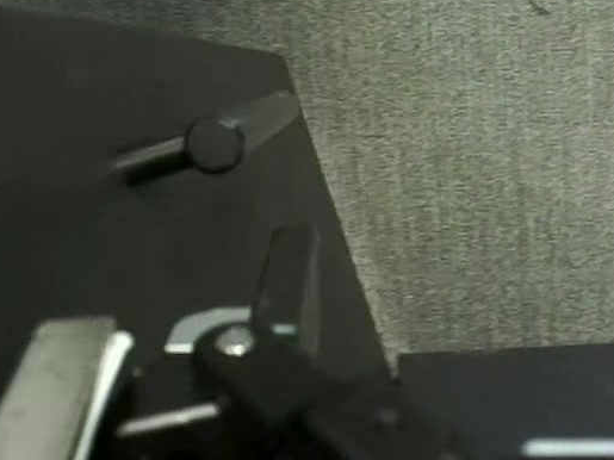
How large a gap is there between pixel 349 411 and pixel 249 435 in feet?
0.06

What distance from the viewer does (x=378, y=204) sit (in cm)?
87.9

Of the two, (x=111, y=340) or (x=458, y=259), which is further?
(x=458, y=259)

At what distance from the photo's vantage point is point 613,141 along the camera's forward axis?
2.755 ft

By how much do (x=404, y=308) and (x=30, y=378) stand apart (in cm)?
79.5

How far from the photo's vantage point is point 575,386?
0.70 metres

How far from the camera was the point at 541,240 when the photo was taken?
865mm

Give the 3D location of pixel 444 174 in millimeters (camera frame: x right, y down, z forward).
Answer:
(138, -56, 865)

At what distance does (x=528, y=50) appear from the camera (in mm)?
833

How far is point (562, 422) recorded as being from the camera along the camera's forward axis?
25.09 inches

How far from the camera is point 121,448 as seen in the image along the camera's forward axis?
0.11 m

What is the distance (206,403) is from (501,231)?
0.78 meters

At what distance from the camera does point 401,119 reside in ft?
2.82

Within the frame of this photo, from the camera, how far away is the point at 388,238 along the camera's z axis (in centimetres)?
88.3

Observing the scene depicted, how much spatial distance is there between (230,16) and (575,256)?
0.42 metres

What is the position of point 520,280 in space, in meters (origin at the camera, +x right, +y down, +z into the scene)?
(0.217, 0.052, 0.875)

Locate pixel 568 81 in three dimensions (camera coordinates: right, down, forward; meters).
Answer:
(0.258, -0.146, 0.834)

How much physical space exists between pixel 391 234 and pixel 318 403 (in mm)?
788

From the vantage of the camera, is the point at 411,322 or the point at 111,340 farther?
the point at 411,322
